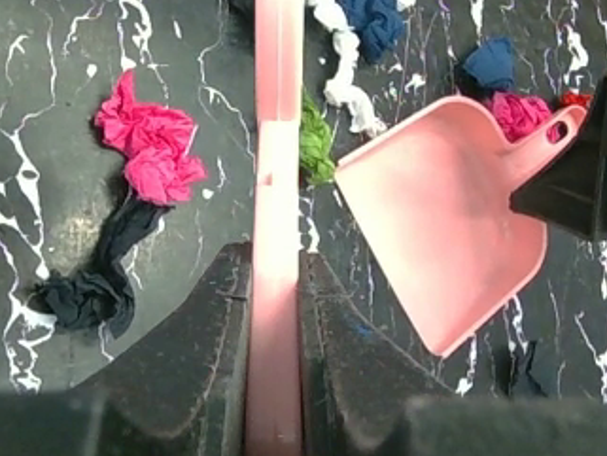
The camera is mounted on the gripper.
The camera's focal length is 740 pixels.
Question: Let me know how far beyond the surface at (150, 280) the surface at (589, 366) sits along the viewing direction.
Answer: 19.8 cm.

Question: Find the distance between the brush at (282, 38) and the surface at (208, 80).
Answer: 28.3 cm.

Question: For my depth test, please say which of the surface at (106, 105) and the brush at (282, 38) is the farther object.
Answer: The surface at (106, 105).

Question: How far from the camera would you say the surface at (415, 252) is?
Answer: 49.4 cm.

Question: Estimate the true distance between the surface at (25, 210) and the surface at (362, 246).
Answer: 20.8 cm.

